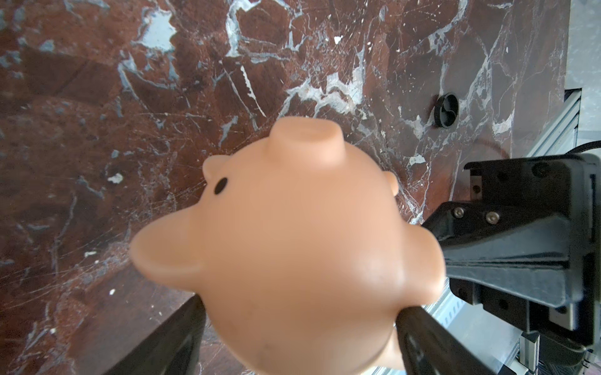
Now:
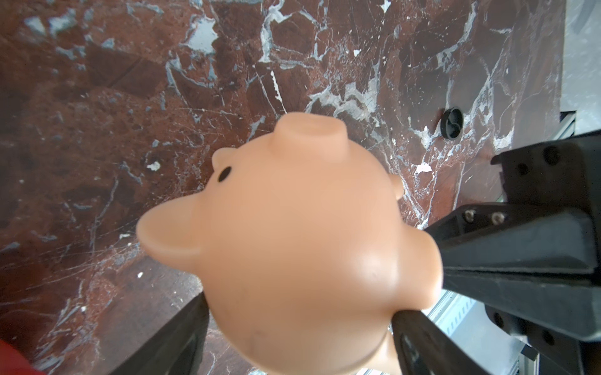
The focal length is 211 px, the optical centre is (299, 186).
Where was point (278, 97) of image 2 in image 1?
[251, 95]
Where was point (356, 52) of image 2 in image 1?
[337, 38]
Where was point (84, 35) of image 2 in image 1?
[17, 38]
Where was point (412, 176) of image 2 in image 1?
[405, 169]
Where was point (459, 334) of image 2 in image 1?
[456, 324]
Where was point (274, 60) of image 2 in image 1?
[243, 54]
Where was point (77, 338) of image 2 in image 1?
[49, 360]
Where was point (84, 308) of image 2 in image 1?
[53, 330]
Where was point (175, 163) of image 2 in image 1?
[139, 174]
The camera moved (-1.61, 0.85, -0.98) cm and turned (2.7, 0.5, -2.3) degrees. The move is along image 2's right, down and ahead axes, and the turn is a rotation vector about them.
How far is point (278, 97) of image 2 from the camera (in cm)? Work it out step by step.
Same point in image 1: (251, 95)
Lens distortion: small
Corrected for the turn = (251, 95) rotated by (-2.7, -0.5, 2.3) degrees = (253, 105)
Shift in x = 253 − 278 = -25 px
Pixels from centre = 253 − 299 = -46 px
Depth = (focal length × move right − pixels from centre × move ahead) ÷ shift = (211 × (-1.61) − (-46) × (-0.98)) ÷ (-25) = (-339.71 − 45.08) ÷ (-25) = -384.79 ÷ (-25) = 15.4 cm
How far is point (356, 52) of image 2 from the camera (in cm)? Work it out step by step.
Same point in image 1: (337, 38)
Lens distortion: small, but non-square pixels can throw off triangulation
Estimated depth ≈ 17.7 cm
